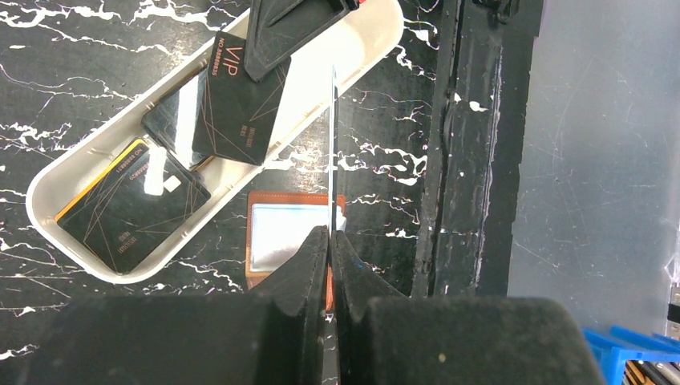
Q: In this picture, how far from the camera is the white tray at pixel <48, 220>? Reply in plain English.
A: The distance between the camera and the white tray at pixel <48, 220> comes out to 9.6 inches.
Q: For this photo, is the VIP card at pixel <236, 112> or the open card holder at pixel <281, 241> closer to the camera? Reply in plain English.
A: Between the VIP card at pixel <236, 112> and the open card holder at pixel <281, 241>, the lens is nearest to the VIP card.
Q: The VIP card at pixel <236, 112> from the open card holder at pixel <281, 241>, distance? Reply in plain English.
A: In the real scene, the VIP card at pixel <236, 112> and the open card holder at pixel <281, 241> are separated by 6.3 inches, point to point.
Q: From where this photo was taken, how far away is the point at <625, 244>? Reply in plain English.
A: From the lens, the point at <625, 244> is about 22.1 inches away.
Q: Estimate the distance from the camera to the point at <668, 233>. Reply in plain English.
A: The distance between the camera and the point at <668, 233> comes out to 23.6 inches.
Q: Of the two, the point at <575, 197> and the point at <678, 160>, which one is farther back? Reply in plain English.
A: Of the two, the point at <575, 197> and the point at <678, 160>, the farther is the point at <678, 160>.
